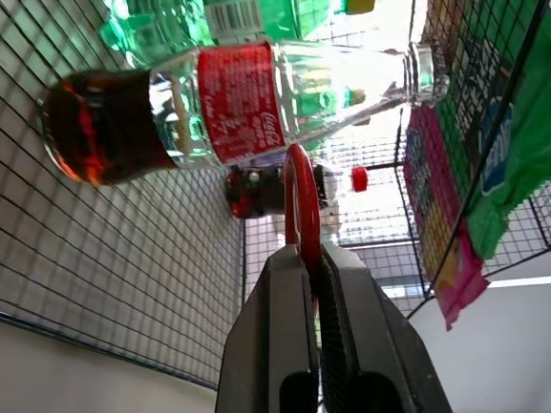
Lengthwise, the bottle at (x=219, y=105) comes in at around 0.171m.
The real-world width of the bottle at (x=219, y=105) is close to 0.046m.
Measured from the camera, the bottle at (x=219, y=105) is 0.151m away.
